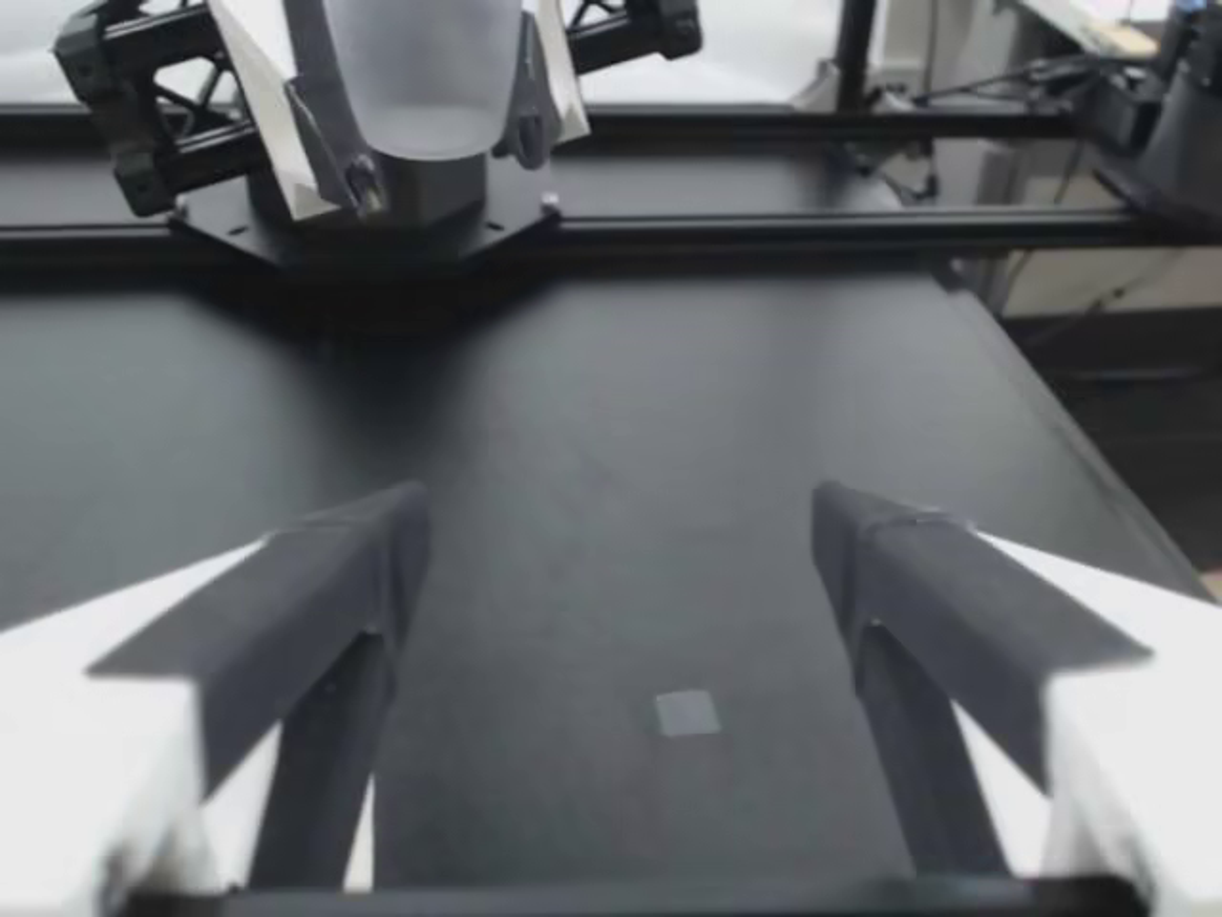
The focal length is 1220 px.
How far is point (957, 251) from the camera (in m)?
0.685
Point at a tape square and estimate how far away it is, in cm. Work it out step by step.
Pixel: (688, 713)
Endpoints: (653, 714), (718, 714)
Span in pixels = 718 - 653 = 65 px
Physical span ≈ 2.1 cm
Distance = focal length × physical span / span in pixels = 1220 × 2.1 / 65 = 39.4 cm
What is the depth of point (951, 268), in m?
0.673
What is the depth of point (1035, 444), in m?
0.539
